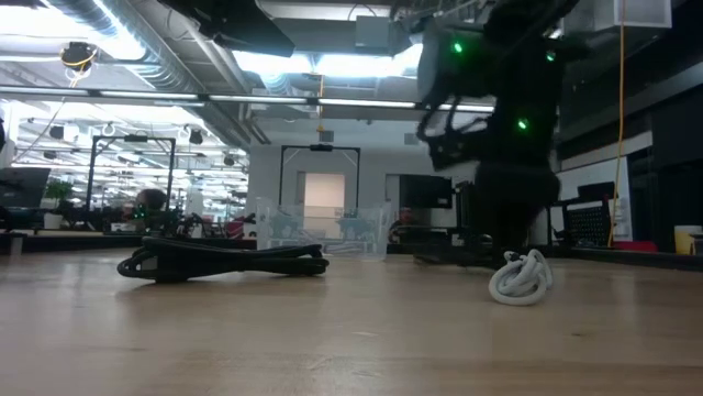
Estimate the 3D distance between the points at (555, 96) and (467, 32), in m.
0.096
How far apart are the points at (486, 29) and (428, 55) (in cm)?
6.2
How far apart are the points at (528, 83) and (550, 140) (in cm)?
5.6
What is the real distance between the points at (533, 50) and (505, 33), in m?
0.032
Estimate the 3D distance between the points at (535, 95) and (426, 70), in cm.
9.7
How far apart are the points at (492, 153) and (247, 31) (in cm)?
27.7
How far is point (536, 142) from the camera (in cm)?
32.0
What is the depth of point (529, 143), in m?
0.320
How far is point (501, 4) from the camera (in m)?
0.343
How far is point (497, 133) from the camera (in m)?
0.336
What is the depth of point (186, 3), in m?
0.359
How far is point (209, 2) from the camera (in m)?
0.303
